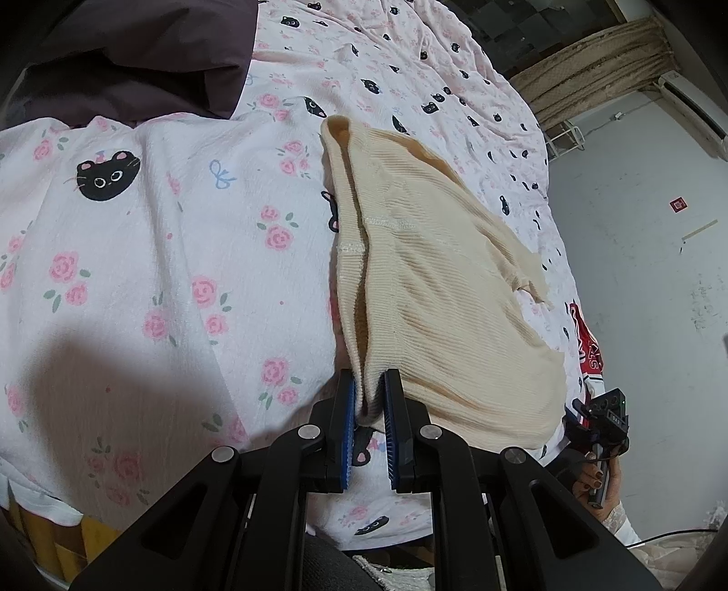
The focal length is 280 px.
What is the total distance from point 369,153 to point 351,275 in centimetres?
10.7

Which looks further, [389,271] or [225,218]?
[389,271]

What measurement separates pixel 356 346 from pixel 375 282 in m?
0.033

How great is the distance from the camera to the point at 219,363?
8.8 centimetres

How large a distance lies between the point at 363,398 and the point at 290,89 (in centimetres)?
23.9

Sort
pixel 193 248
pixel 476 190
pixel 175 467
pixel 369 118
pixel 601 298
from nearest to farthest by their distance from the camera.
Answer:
pixel 175 467 → pixel 193 248 → pixel 369 118 → pixel 476 190 → pixel 601 298

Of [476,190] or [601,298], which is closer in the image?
[476,190]

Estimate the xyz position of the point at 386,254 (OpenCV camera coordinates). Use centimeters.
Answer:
(1.2, -2.8, 14.5)

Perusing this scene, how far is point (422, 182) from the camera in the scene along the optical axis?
0.700ft

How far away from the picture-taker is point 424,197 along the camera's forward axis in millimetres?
202

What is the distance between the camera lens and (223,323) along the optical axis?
93mm

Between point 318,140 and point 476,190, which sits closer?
point 318,140

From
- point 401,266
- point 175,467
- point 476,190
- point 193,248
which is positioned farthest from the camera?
point 476,190

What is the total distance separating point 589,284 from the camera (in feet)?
4.140

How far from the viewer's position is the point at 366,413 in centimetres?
11.4

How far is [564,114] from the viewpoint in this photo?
1318 millimetres

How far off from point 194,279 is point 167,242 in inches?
0.79

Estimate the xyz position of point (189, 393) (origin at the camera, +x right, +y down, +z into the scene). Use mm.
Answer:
(-57, 28, 74)

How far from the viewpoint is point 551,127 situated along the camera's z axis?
145.2 cm

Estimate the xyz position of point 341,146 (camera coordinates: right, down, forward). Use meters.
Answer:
(-0.016, -0.110, 0.167)

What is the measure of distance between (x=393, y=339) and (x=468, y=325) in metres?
0.076

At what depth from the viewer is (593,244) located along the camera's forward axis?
128.4cm

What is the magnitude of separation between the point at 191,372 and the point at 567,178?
7.720 ft
